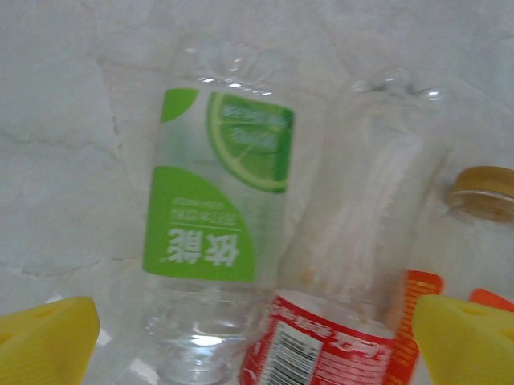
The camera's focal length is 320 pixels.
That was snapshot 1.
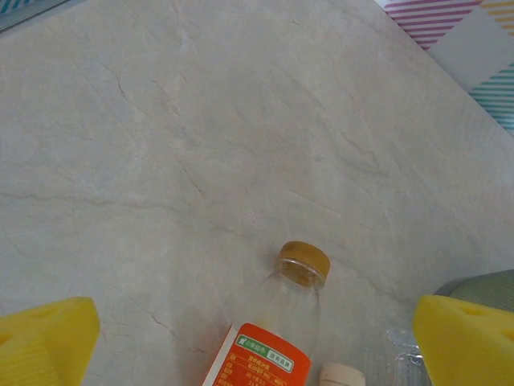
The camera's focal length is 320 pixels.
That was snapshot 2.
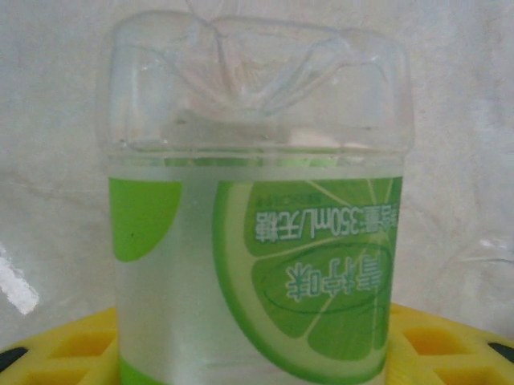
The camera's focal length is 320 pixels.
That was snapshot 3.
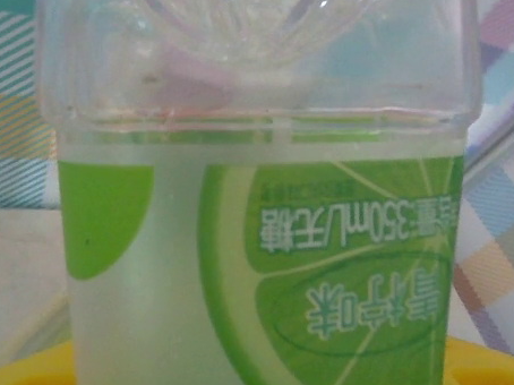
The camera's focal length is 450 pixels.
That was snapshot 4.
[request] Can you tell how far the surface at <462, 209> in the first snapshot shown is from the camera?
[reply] Roughly 203 mm.
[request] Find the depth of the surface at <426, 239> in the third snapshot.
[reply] Its depth is about 147 mm.
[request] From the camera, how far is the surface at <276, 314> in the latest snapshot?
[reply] Close to 54 mm.
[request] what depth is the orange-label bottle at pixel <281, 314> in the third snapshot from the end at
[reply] About 246 mm from the camera.
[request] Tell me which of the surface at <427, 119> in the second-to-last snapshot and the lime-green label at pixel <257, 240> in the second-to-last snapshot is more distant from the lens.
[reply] The surface at <427, 119> in the second-to-last snapshot, it's more distant.
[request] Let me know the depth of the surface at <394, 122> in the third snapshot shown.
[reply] It's 142 mm away.
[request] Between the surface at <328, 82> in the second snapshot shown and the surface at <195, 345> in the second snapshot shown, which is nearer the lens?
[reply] It looks like the surface at <195, 345> in the second snapshot shown is nearer.
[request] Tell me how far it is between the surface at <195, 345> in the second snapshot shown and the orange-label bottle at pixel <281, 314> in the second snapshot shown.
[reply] It's about 69 mm.
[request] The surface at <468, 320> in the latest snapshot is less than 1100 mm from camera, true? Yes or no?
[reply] Yes.
